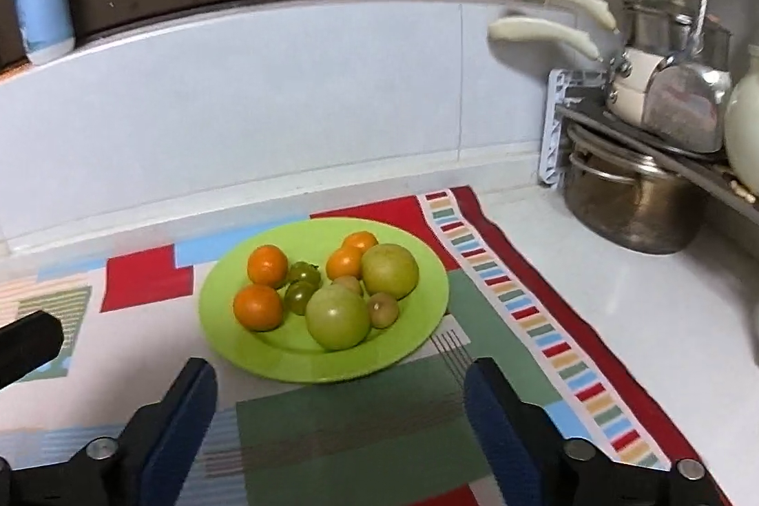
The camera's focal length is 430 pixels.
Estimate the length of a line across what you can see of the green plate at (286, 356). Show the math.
Physical size ≈ 21.5 cm
Edges: (199, 305), (448, 295)
Apparent size = √((448 - 199)² + (305 - 295)²) = 249 px
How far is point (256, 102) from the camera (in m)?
0.423
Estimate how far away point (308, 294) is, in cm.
35.4
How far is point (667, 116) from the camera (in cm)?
31.4
